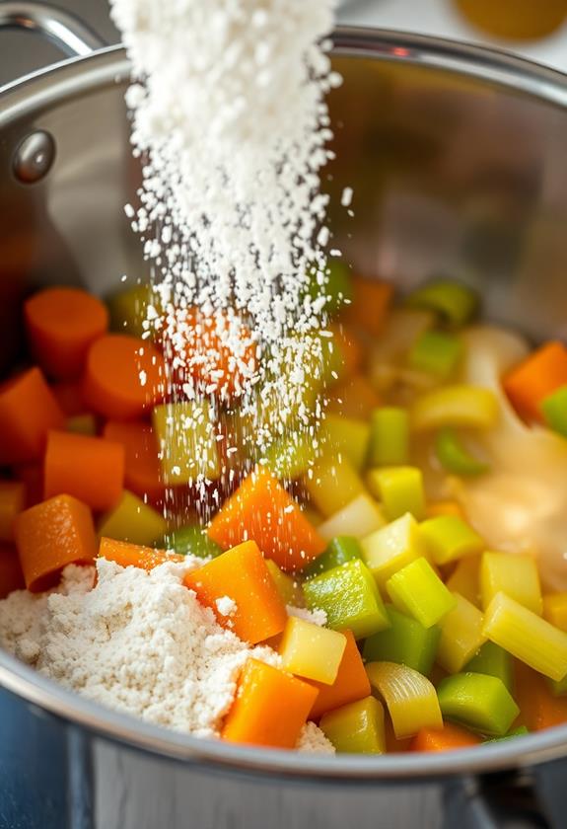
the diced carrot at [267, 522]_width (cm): 2
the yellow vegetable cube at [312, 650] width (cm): 1
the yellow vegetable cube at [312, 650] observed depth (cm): 35
